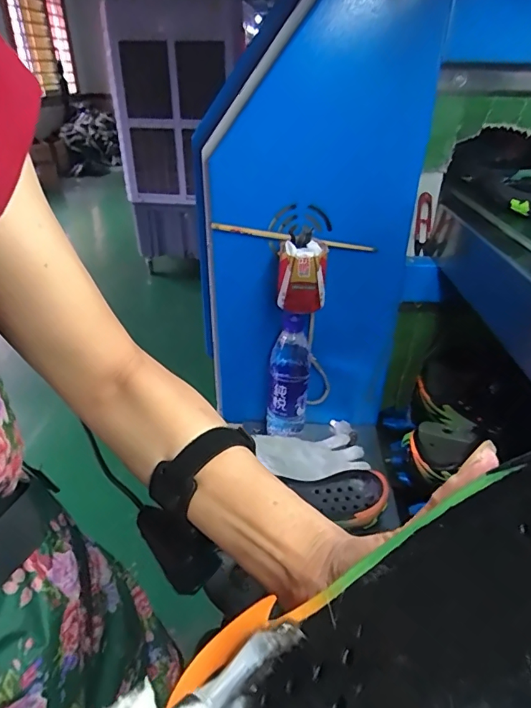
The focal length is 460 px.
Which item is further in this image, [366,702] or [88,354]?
[88,354]

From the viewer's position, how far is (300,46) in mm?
569

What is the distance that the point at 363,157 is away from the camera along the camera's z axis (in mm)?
706

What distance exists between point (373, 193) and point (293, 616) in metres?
0.627

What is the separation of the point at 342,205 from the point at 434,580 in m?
0.658

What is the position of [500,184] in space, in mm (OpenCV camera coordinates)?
(314, -226, 613)

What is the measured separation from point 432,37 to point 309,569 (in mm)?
612

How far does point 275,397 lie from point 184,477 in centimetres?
42.7

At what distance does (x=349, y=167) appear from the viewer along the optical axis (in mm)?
729

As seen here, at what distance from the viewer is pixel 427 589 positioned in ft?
0.615

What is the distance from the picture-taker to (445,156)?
2.086 ft

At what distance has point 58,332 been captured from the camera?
11.75 inches

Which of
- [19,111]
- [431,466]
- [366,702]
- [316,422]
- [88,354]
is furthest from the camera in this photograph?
[316,422]

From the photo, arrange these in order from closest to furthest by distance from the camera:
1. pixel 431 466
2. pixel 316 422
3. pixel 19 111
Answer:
pixel 19 111, pixel 431 466, pixel 316 422

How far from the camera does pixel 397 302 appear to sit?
2.358ft

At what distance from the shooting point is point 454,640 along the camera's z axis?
0.170 m

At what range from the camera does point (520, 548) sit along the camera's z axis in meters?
0.173

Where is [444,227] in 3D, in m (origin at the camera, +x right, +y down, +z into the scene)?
(0.255, -0.179, 0.653)

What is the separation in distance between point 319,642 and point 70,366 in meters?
0.229

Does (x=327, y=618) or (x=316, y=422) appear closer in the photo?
(x=327, y=618)

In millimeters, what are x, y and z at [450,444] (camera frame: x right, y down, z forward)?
(275, 134, 682)

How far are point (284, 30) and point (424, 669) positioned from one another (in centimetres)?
66.6

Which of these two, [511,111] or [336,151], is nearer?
[511,111]
